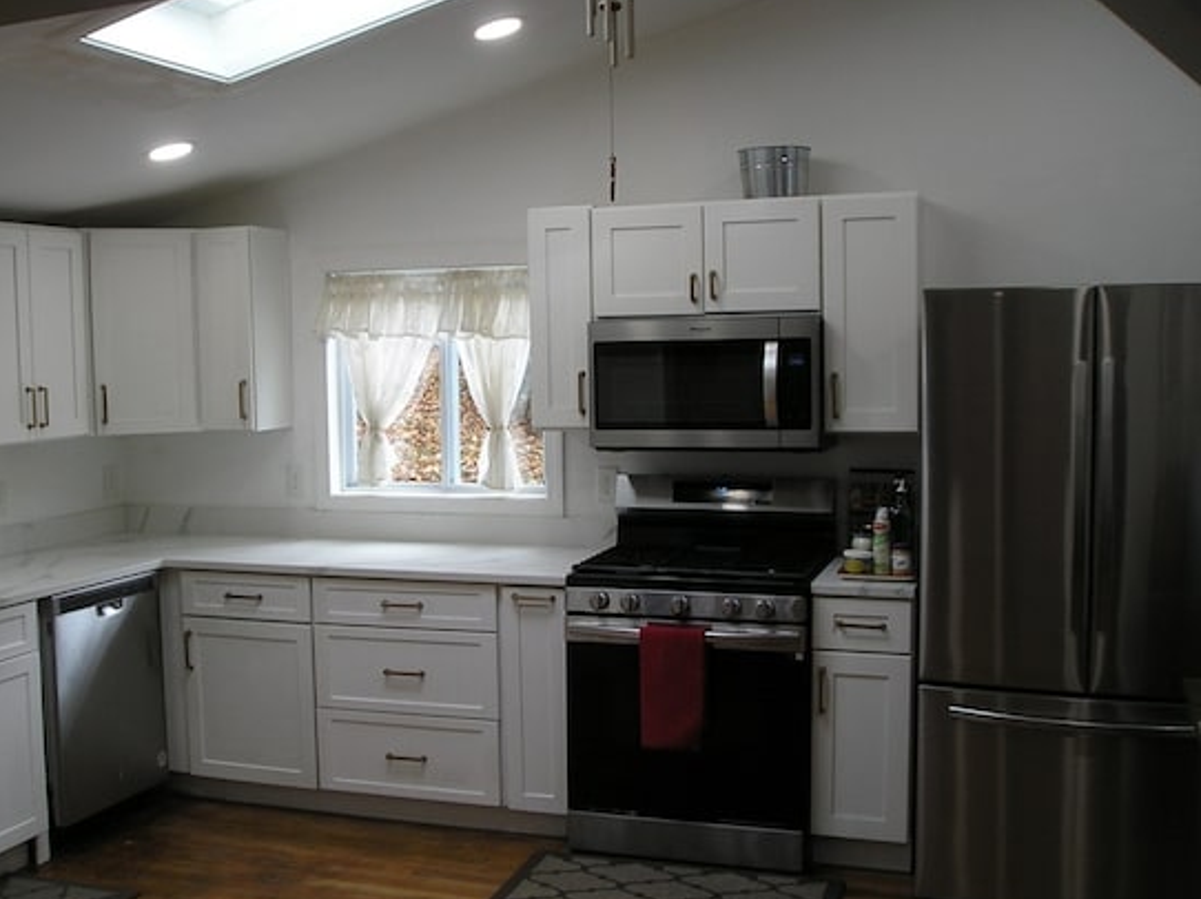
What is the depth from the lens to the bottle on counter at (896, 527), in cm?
426.2
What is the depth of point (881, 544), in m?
4.102
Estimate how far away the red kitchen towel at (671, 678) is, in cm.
403.5
